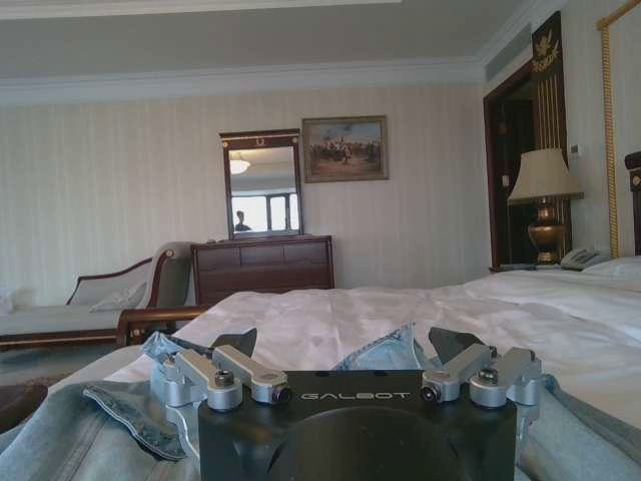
I need to know which is nearer the camera, the spot at pixel <48, 155> or the spot at pixel <485, 295>.
the spot at pixel <485, 295>
I need to know which is nearer the camera, the spot at pixel <67, 427> or the spot at pixel <179, 153>.
the spot at pixel <67, 427>
I need to know which is nearer the camera, the spot at pixel <26, 225> or the spot at pixel <155, 461>.
the spot at pixel <155, 461>
i need the depth for the spot at pixel <604, 405>
Report lengths in meters.
0.53 m
